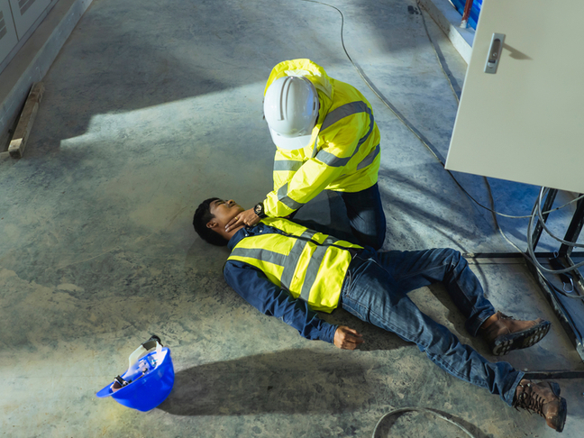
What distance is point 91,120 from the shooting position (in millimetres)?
4279

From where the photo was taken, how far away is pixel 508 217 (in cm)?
350

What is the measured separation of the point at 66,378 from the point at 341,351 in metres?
1.35

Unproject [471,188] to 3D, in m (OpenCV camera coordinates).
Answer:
(1.34, -0.22, 3.73)

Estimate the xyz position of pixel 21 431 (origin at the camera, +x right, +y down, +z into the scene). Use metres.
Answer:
(-1.18, 0.93, 2.17)

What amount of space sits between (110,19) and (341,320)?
16.8 feet

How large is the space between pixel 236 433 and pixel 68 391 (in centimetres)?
83

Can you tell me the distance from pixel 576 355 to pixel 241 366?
5.62ft

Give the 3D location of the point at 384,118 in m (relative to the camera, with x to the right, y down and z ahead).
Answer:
(0.82, -0.90, 4.46)

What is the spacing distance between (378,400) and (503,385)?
1.87 feet

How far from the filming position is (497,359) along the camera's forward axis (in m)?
2.55

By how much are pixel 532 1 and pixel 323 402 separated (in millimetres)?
1807

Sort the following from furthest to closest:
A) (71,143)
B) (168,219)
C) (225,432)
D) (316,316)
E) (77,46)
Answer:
(77,46), (71,143), (168,219), (316,316), (225,432)

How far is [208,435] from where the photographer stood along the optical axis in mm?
2175

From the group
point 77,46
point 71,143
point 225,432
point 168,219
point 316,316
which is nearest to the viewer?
point 225,432

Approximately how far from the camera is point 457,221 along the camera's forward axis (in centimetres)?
342

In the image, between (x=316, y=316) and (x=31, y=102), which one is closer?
(x=316, y=316)

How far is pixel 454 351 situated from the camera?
93.4 inches

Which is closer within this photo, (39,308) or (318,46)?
(39,308)

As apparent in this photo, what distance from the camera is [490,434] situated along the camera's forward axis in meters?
2.22

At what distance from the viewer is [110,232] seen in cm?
320

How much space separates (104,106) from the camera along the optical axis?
4463 millimetres

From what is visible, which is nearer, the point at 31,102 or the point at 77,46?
the point at 31,102
